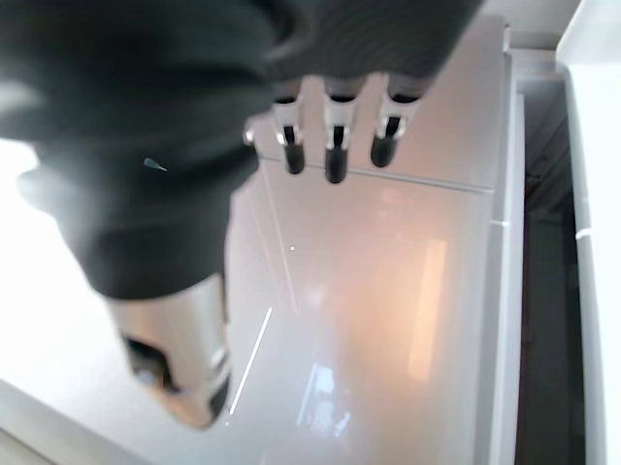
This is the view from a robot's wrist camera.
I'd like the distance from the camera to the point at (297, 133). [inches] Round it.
7 inches
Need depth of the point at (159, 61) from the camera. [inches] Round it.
2 inches
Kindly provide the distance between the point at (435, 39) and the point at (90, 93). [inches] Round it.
3 inches
